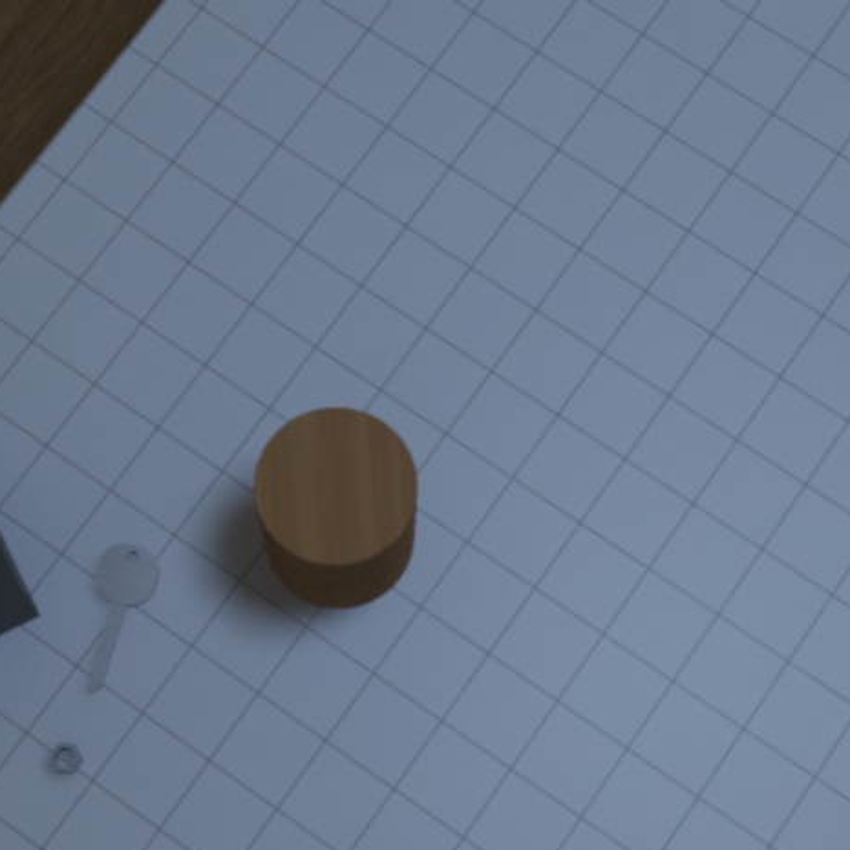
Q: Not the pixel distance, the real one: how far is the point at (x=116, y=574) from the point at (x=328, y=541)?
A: 0.097 m
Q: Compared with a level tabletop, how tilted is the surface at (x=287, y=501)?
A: 0°
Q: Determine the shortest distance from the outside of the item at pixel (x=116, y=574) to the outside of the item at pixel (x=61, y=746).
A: 0.018 m
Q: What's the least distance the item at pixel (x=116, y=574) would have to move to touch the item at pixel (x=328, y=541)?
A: 0.038 m
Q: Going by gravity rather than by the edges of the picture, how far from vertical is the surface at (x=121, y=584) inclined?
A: 90°
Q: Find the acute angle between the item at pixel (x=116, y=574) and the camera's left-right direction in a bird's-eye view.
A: 75°
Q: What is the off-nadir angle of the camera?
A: 17°
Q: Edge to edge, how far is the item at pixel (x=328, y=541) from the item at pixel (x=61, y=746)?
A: 0.089 m
